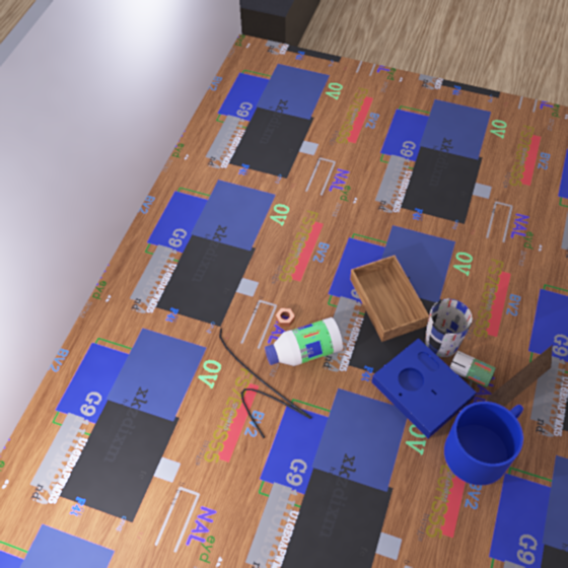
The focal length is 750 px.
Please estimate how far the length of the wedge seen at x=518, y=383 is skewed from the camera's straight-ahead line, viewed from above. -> 53 degrees
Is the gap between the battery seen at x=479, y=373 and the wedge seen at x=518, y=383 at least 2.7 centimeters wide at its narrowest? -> no
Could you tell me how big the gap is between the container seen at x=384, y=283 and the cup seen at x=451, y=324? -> 0.8 centimeters
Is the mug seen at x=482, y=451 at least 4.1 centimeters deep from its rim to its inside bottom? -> yes
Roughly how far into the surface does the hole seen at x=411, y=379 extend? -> 1.0 centimeters
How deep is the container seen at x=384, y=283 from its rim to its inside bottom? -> 2.7 centimeters
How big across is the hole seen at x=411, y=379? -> 3.9 centimeters
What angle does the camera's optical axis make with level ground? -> 57 degrees
